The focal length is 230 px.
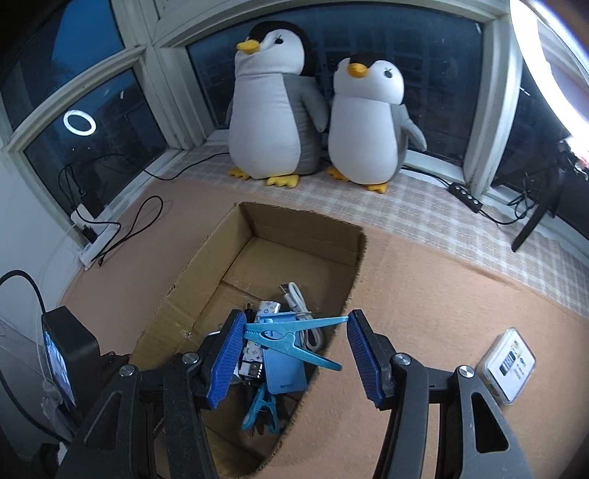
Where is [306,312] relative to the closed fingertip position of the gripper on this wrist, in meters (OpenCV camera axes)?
(0.010, 0.020, 0.090)

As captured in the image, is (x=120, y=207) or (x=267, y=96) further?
(x=120, y=207)

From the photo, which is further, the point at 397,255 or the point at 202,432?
the point at 397,255

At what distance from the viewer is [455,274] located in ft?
0.77

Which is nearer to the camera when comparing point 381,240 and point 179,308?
point 179,308

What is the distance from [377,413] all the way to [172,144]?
0.76 meters

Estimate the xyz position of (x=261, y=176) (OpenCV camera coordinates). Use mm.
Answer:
(-62, -143, 390)

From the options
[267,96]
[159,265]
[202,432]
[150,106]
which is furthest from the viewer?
[150,106]

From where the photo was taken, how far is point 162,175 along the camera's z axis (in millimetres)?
514

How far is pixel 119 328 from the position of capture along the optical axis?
0.875 ft

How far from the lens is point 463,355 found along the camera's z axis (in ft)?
0.59

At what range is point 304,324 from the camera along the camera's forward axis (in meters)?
0.11

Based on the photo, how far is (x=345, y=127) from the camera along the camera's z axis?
0.28 meters

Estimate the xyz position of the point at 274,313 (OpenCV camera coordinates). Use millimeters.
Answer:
(-21, 58, 223)

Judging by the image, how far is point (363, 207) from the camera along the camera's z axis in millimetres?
325

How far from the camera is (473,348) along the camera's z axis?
0.18 metres

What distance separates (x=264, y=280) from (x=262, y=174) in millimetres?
210

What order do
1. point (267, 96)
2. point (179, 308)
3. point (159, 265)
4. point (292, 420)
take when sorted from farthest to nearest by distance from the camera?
point (159, 265) → point (267, 96) → point (179, 308) → point (292, 420)

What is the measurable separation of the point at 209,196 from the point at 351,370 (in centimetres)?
37.5

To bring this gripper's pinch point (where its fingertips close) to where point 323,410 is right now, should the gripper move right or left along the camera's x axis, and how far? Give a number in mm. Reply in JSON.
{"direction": "right", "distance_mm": 26}

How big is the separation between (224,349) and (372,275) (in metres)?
0.21

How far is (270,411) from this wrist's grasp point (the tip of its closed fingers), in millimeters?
116

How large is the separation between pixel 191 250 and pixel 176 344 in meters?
0.15

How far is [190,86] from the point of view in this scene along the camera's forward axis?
42.9 cm

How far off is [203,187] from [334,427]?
45.9 centimetres

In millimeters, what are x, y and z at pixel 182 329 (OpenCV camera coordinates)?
(-136, 89, 239)

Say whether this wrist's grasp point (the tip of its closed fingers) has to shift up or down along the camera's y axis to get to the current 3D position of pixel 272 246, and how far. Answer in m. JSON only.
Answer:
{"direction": "up", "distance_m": 0.049}
